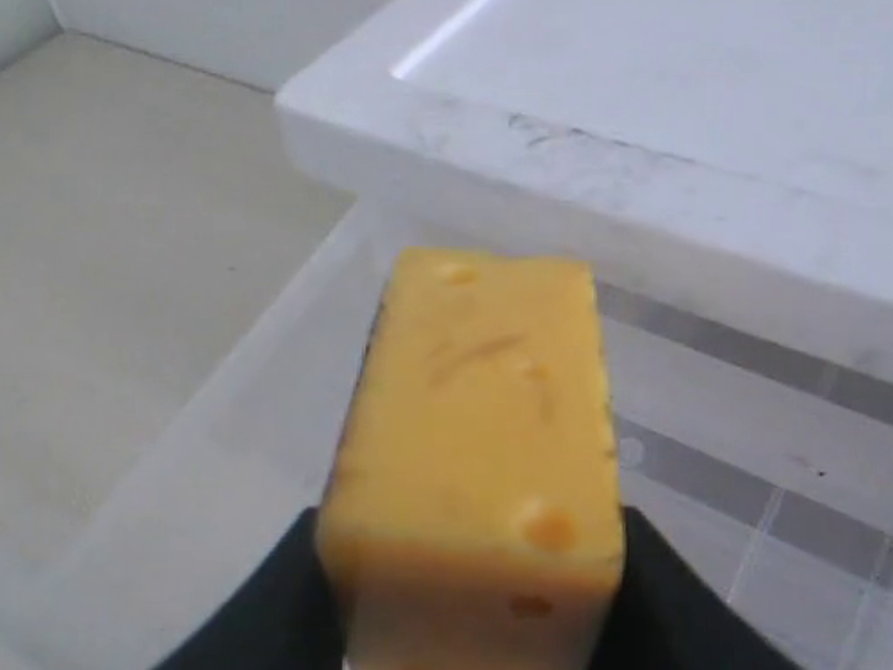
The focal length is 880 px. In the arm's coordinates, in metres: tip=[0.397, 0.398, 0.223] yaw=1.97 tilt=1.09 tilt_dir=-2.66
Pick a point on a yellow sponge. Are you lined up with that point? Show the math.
Yellow sponge: at (475, 464)
Spot straight below the gripper: (470, 570)
Offset right in the image ~ 0.004 m
Offset up in the image ~ -0.001 m
Image right, in the arm's axes = (cos(yaw), sin(yaw)) = (cos(1.97), sin(1.97)) = (-0.389, 0.921)
Image up, in the arm's axes = (-sin(yaw), cos(yaw)) = (-0.921, -0.389)
Move = offset right * image right + offset up * image up = 0.004 * (-0.389, 0.921) + (-0.001) * (-0.921, -0.389) = (-0.001, 0.004) m
Goal = tip + move = (0.397, 0.398) + (-0.001, 0.004) = (0.396, 0.402) m
Distance to move = sqrt((-0.001)**2 + 0.004**2) = 0.004 m
Lined up (within 0.02 m)? 0.004 < 0.02, so yes
